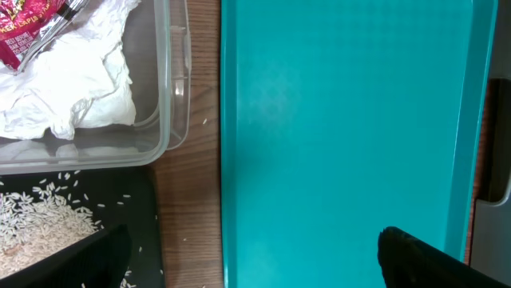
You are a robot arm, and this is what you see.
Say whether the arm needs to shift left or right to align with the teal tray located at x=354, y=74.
Right.

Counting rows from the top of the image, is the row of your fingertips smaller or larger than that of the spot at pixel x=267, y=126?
Larger.

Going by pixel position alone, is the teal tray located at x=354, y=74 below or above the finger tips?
Above.

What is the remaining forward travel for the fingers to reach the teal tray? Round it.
22 centimetres.

